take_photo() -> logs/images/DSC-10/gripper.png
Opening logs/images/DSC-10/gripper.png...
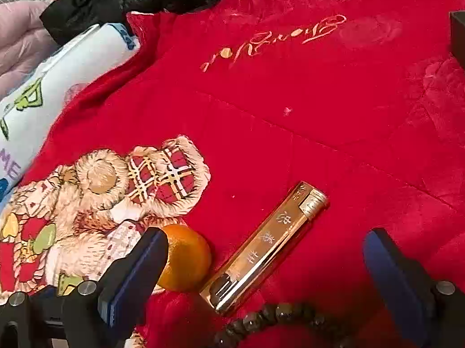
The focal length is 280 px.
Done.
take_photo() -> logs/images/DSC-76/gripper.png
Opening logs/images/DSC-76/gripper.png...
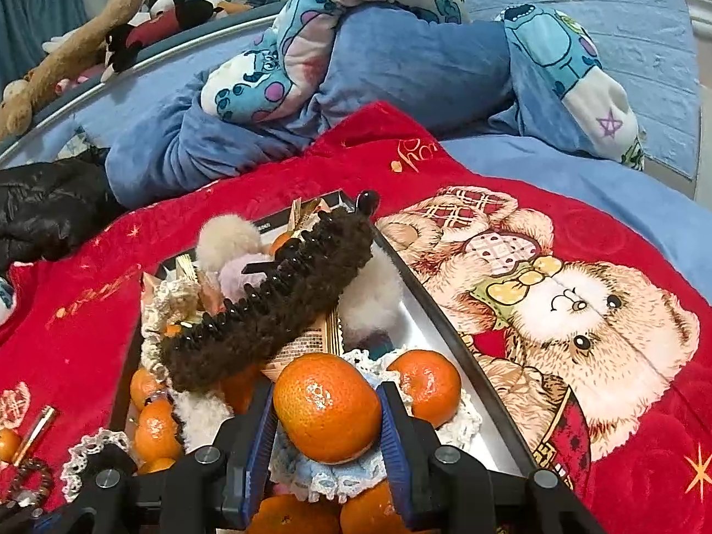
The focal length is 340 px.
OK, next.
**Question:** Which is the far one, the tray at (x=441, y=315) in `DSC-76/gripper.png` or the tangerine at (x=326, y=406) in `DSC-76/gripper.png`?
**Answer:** the tray

